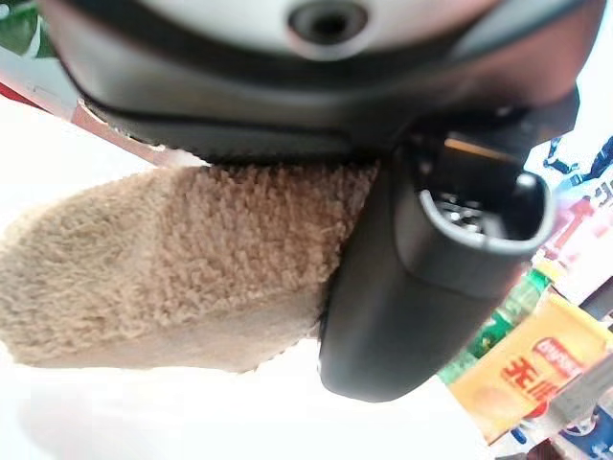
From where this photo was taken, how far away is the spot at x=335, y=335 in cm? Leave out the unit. 8.6
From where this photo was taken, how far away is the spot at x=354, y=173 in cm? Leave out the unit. 7.5
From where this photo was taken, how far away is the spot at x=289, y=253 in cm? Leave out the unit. 7.7
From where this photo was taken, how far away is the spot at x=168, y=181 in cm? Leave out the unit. 8.8
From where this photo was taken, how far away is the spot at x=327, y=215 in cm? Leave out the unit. 7.7
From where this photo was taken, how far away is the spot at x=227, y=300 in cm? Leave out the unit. 8.1
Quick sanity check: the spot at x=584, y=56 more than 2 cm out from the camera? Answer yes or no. Yes
